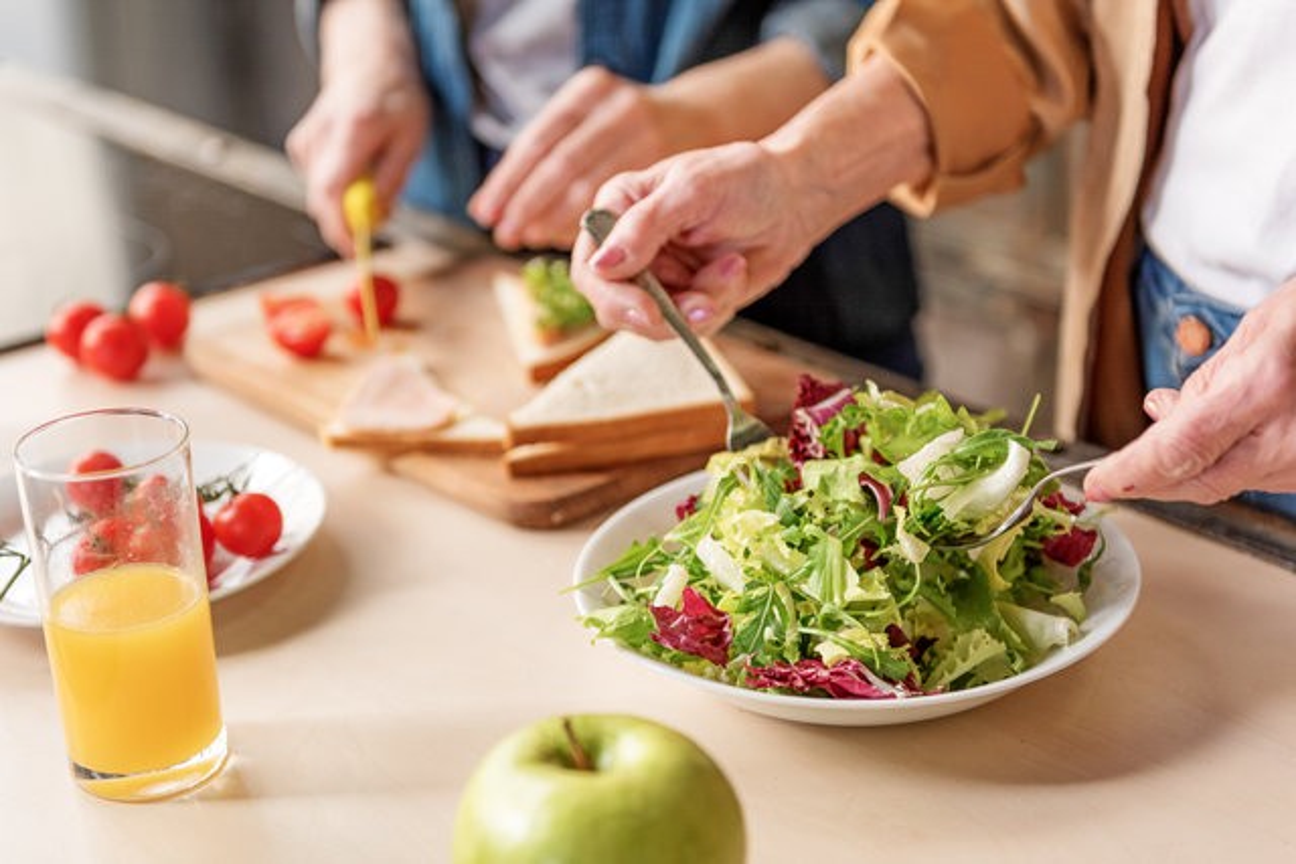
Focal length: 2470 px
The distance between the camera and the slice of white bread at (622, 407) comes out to 126.0 centimetres.
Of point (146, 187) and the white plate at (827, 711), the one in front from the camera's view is the white plate at (827, 711).
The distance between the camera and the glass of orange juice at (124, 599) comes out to 97.3 centimetres.
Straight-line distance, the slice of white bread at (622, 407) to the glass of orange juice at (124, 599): 35.4 centimetres.
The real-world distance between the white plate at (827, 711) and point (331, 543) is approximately 31.5 centimetres.
